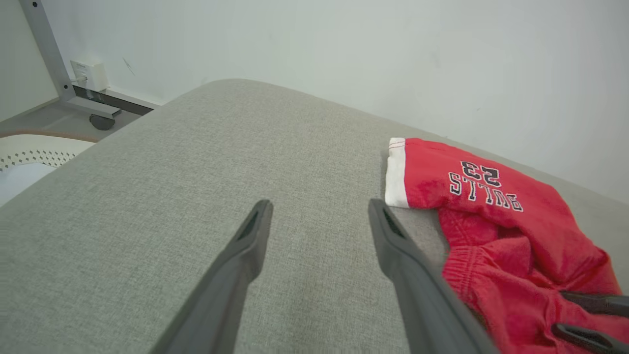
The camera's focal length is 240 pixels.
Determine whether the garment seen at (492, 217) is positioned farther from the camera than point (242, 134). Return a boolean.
False
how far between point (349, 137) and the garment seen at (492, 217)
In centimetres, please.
17.6
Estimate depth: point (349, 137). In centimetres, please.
31.4
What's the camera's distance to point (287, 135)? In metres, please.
0.291
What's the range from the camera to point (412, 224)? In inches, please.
8.4
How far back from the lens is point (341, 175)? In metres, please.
0.250
